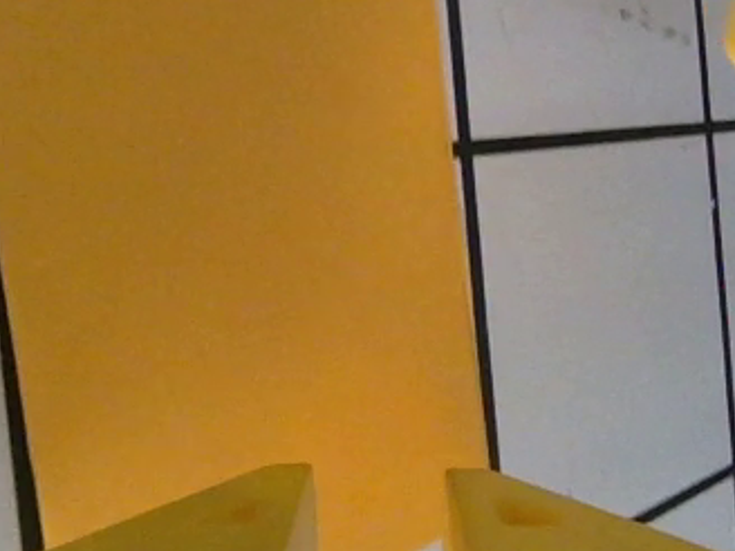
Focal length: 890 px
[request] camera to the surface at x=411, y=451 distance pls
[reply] Approx. 18.7 centimetres.
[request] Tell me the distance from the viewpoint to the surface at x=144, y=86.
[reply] Approx. 14.6 centimetres.
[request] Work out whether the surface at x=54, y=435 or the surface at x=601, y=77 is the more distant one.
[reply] The surface at x=601, y=77.
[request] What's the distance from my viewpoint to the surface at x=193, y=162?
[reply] Approx. 15.3 centimetres.
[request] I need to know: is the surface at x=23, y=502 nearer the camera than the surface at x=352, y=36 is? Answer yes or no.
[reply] Yes.
